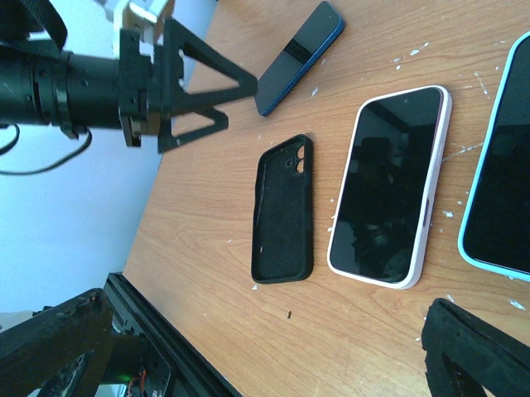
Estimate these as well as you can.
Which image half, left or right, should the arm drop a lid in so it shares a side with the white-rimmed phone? Right.
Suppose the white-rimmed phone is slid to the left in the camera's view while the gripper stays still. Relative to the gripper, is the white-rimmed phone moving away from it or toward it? Toward it.
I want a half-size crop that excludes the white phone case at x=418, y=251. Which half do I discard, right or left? Right.
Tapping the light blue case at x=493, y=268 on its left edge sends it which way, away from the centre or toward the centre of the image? Away from the centre.
